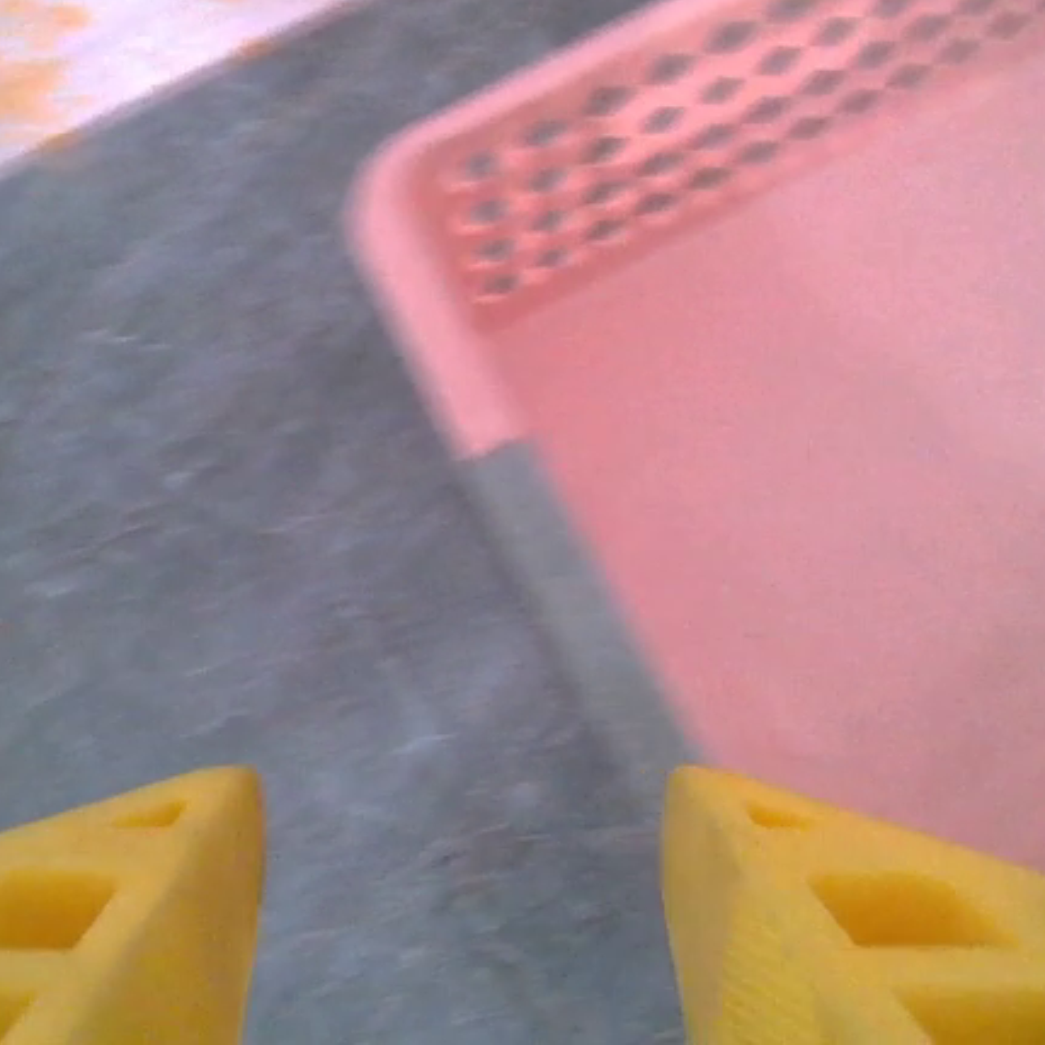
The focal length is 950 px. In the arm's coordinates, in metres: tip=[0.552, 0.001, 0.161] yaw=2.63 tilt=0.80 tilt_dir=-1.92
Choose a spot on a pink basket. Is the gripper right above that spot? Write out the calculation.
Pink basket: at (830, 275)
Going straight down, the gripper lands at: (555, 793)
Gap right in the image ≈ 0.077 m
Gap up in the image ≈ 0.130 m
Image right, in the arm's axes = (cos(yaw), sin(yaw)) = (cos(2.63), sin(2.63)) = (-0.872, 0.490)
Image up, in the arm's axes = (-sin(yaw), cos(yaw)) = (-0.490, -0.872)
Move = gap right * image right + gap up * image up = 0.077 * (-0.872, 0.490) + 0.130 * (-0.490, -0.872) = (-0.131, -0.076) m
Goal = tip + move = (0.552, 0.001) + (-0.131, -0.076) = (0.421, -0.075) m
Length of the move = sqrt((-0.131)^2 + (-0.076)^2) = 0.151 m
Lined up (within 0.02 m)? 0.151 >= 0.02, so no
